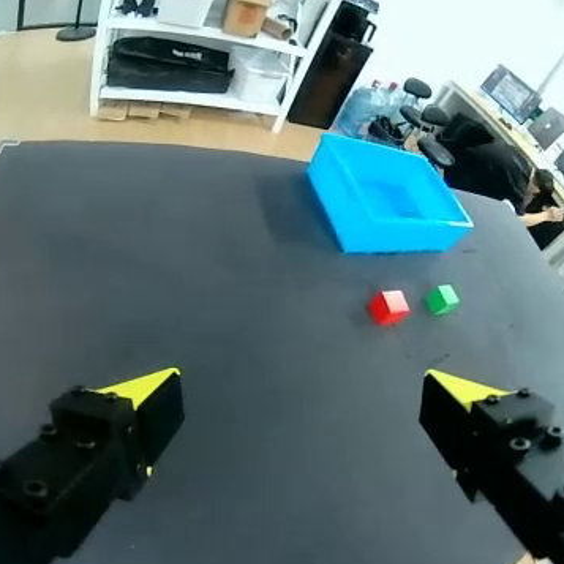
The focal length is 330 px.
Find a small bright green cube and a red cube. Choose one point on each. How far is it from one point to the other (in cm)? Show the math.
Small bright green cube: pixel (441, 300), depth ≈ 40.5 cm
Red cube: pixel (389, 305), depth ≈ 35.5 cm
Difference across the image ≈ 8.6 cm
Depth difference = 40.5 − 35.5 = 5.0 cm
Straight-line distance = √(difference across the image² + depth difference²) = √(8.6² + 5.0²) = 9.9 cm
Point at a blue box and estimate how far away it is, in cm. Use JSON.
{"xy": [386, 199], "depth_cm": 53.4}
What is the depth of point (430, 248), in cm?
49.9
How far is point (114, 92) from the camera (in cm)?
137.8
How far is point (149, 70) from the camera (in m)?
1.39
